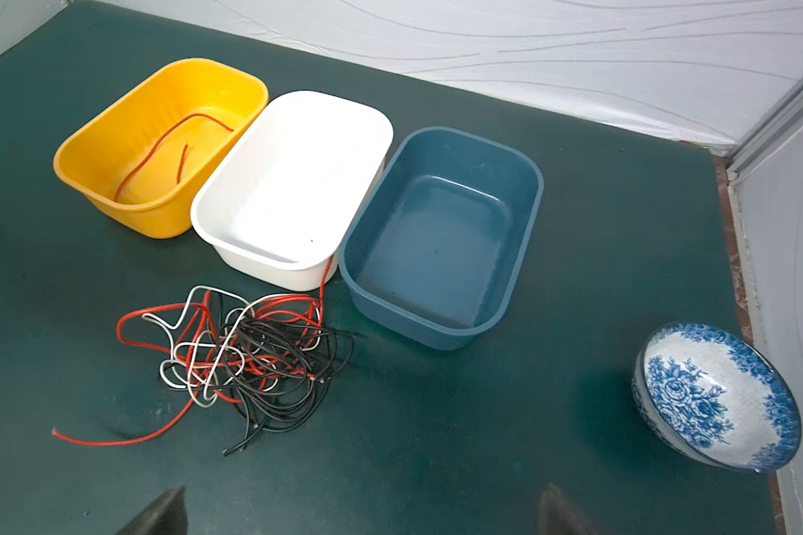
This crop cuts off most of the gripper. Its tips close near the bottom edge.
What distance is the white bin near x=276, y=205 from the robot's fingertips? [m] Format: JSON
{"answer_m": 0.408}
